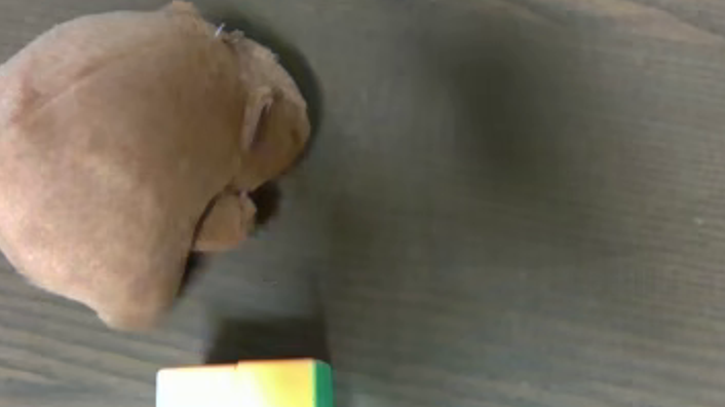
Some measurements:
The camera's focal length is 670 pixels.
What's the depth of the spot at pixel <284, 142> in this frame (millimetres)? Answer in JSON.

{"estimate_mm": 246}

Camera distance of the spot at pixel <689, 280> (millimetres)? Answer in JSON.

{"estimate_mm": 258}

How far does the camera sit from the spot at pixel <650, 122> (millimetres)? Answer in JSON.

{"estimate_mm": 278}

